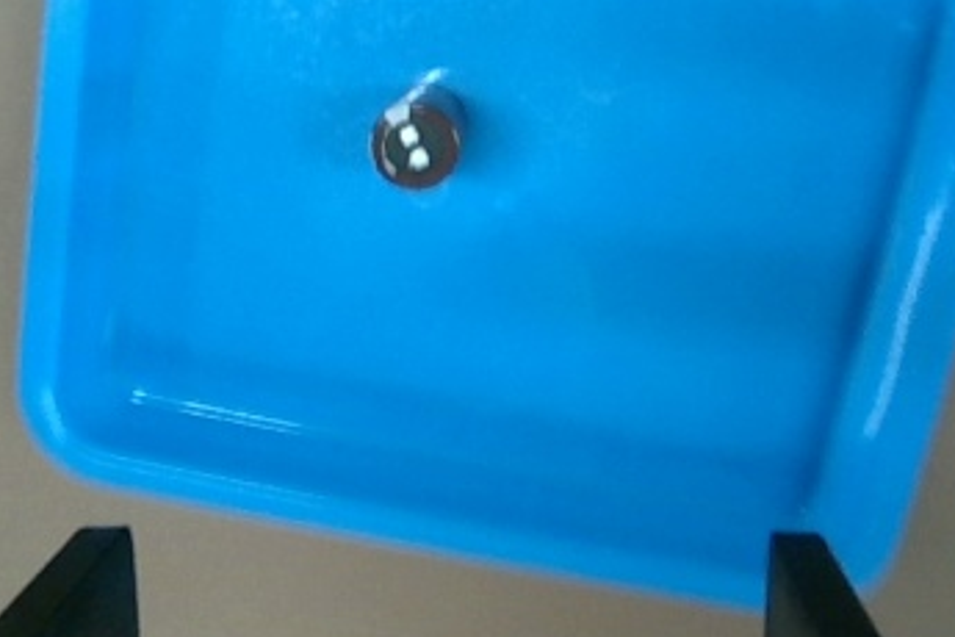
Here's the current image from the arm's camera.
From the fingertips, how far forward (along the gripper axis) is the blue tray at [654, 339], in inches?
9.8
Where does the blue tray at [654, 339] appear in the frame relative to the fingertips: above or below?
above
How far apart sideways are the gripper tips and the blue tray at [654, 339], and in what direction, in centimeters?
right 6.2
